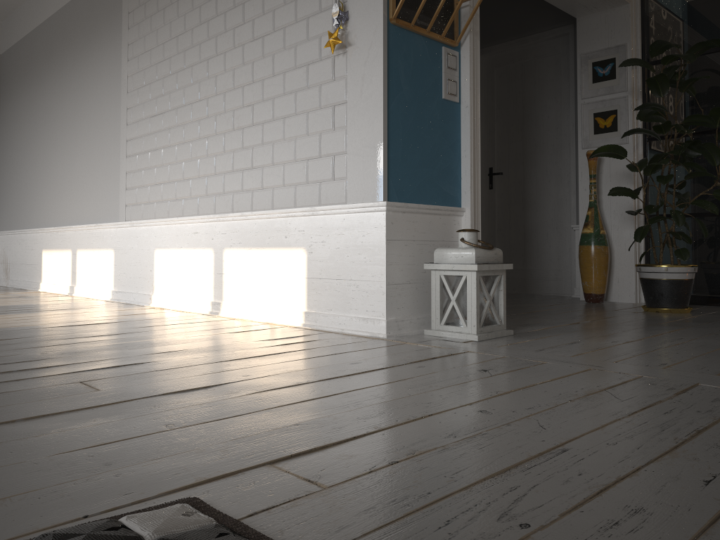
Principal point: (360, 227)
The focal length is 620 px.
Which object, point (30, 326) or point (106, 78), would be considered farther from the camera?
point (106, 78)

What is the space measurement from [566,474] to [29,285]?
6.22 m

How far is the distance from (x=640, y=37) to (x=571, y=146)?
99 centimetres

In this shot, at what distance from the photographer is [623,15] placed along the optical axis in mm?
4668

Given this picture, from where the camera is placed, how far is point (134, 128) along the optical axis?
451 centimetres

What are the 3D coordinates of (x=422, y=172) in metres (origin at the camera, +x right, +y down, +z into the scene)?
(0.30, -0.26, 2.93)

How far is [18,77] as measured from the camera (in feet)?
21.7

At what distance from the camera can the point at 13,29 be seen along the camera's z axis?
22.3 ft

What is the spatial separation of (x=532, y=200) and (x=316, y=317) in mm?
3174

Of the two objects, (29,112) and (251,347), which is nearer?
(251,347)

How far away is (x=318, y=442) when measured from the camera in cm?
122

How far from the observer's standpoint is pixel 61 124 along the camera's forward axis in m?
5.66

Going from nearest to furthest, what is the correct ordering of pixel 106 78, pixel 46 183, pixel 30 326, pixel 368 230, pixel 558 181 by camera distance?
1. pixel 368 230
2. pixel 30 326
3. pixel 106 78
4. pixel 558 181
5. pixel 46 183

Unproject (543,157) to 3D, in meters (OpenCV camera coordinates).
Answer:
(1.63, -0.62, 5.52)

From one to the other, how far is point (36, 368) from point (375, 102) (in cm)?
169

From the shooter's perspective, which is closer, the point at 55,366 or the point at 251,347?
the point at 55,366

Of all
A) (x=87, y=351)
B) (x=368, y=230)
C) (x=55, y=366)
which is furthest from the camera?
(x=368, y=230)

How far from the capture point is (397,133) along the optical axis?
282 cm

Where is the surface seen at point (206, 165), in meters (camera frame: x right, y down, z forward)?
(-0.93, -0.38, 3.78)

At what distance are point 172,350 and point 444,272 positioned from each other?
3.90ft

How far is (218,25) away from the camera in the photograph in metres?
3.73

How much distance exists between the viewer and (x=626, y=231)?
4606 mm

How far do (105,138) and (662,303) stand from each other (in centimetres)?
421
